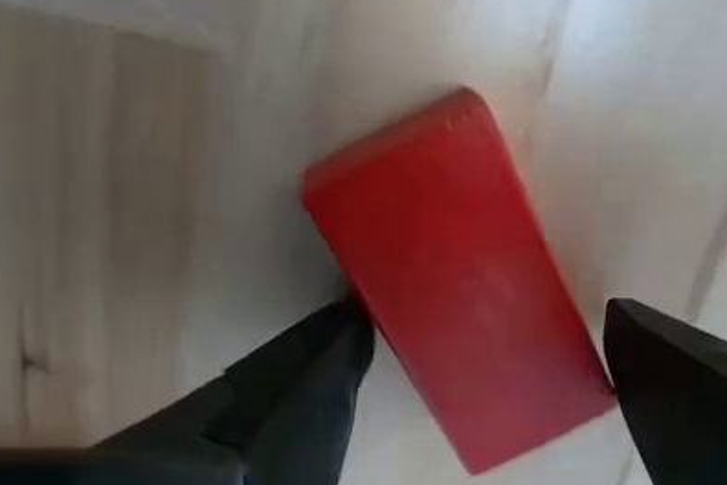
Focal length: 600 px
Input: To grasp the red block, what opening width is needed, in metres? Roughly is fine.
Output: around 0.03 meters
